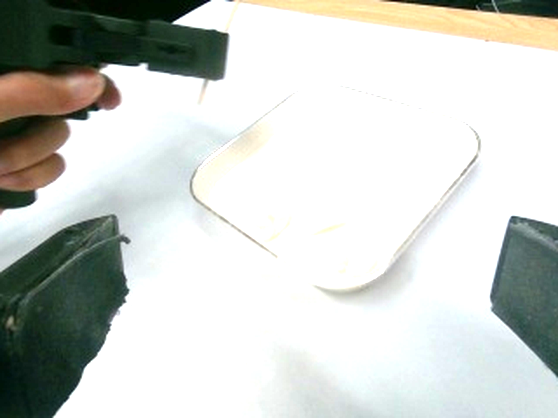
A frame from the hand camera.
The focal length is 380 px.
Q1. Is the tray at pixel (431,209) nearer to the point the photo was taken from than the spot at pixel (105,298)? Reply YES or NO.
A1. NO

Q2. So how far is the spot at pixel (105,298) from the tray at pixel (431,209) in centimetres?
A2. 17.5 centimeters

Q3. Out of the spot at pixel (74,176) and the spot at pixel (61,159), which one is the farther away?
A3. the spot at pixel (74,176)

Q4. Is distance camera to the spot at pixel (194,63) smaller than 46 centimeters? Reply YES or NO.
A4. YES

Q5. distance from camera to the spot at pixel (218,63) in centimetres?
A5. 18.7 centimeters

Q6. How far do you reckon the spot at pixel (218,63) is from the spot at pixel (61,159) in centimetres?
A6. 10.6 centimeters

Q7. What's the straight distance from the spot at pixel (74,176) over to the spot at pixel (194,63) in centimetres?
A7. 20.6 centimeters

